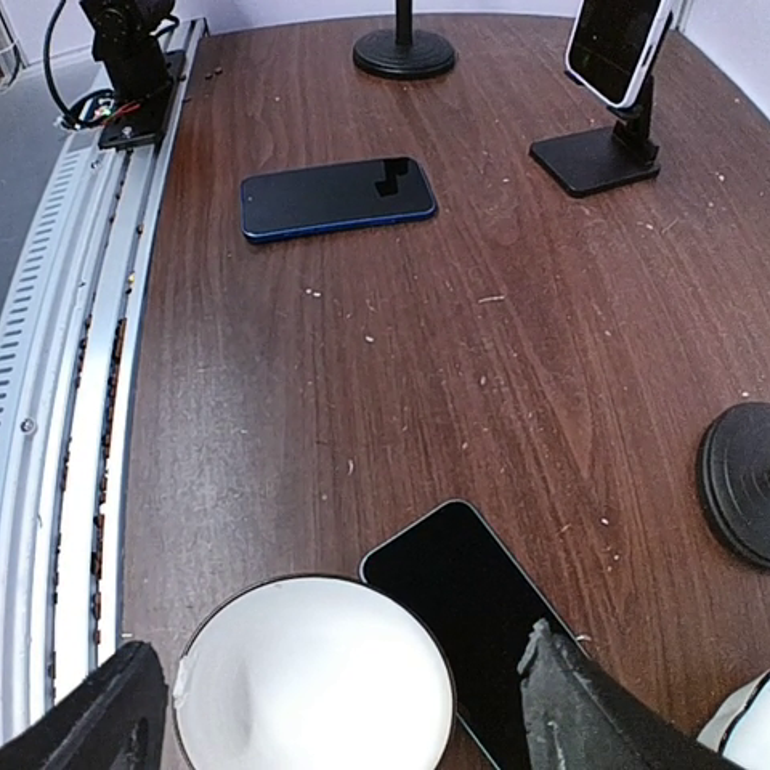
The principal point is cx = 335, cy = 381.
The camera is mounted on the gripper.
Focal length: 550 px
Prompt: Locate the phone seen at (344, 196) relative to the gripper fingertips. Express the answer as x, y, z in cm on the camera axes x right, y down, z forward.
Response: (0.5, -19.7, 31.2)

